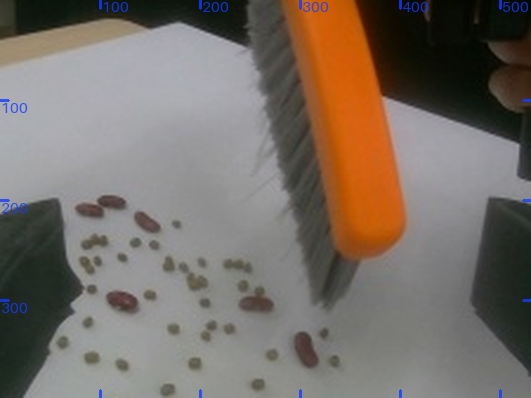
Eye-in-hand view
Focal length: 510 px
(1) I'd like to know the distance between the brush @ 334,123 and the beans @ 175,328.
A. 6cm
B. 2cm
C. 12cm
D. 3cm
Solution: C
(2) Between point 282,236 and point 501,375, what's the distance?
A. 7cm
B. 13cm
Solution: B
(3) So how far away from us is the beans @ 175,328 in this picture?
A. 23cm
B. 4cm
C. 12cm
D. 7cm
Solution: A
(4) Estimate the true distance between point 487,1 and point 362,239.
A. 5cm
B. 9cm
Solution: B
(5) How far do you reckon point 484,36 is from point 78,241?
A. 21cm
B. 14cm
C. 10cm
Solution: A
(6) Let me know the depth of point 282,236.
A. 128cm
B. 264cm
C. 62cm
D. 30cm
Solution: D
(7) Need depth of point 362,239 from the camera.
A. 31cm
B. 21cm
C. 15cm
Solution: C
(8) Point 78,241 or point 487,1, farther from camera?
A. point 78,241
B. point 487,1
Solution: A
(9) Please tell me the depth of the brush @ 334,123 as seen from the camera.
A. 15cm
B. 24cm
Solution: A
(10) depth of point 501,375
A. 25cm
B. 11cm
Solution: A
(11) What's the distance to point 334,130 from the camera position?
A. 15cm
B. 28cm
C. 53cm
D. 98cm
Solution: A
